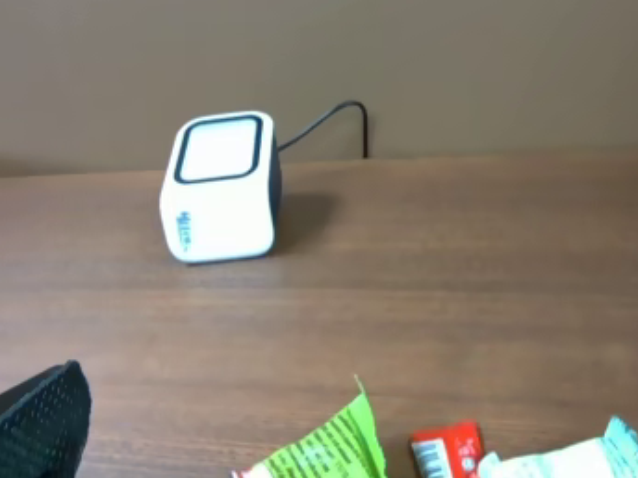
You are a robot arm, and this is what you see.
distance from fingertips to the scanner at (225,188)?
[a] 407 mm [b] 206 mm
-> a
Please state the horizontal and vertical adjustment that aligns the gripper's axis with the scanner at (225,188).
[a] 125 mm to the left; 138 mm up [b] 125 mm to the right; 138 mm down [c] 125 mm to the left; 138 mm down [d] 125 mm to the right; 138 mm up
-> c
